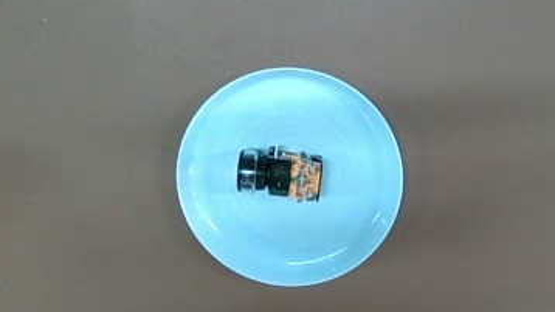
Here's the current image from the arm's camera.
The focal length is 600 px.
> Before I pick it up, is the blue plate wider than 13 in?
No.
> camera to the blue plate distance pls
Round it. Answer in a sentence.
The distance between the camera and the blue plate comes out to 20 in.
